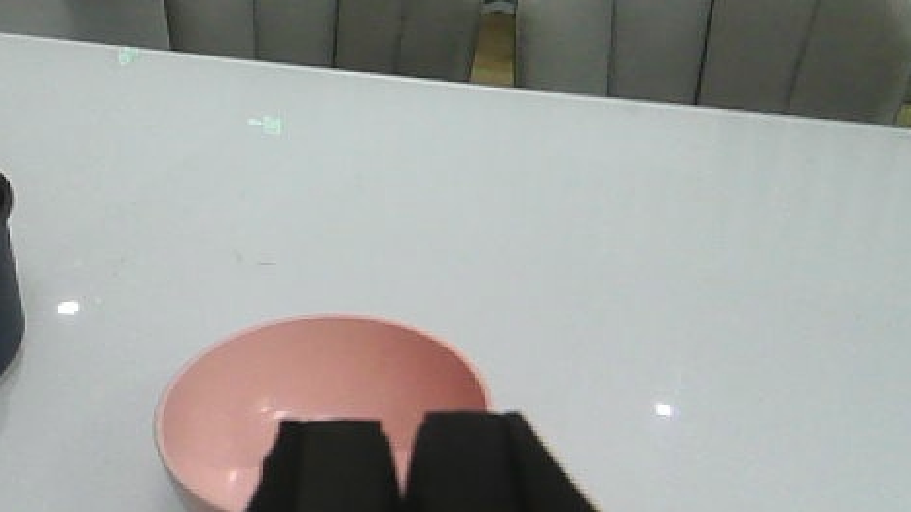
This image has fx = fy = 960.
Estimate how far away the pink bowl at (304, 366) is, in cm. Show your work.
Real span ≈ 13.5 cm
Edge pixels: (164, 460), (462, 357)
Span in pixels = √((462 - 164)² + (460 - 357)²) = 315 px
Distance = focal length × real span / span in pixels = 960 × 13.5 / 315 = 41.1 cm
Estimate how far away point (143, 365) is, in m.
0.509
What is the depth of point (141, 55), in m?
1.006
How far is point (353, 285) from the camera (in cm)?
58.7
